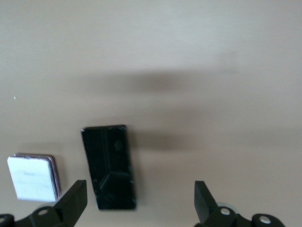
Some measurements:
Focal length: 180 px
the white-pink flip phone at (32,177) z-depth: 322 millimeters
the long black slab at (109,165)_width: 72 millimeters
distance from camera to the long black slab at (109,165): 300 millimeters
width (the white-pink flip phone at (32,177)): 83 millimeters
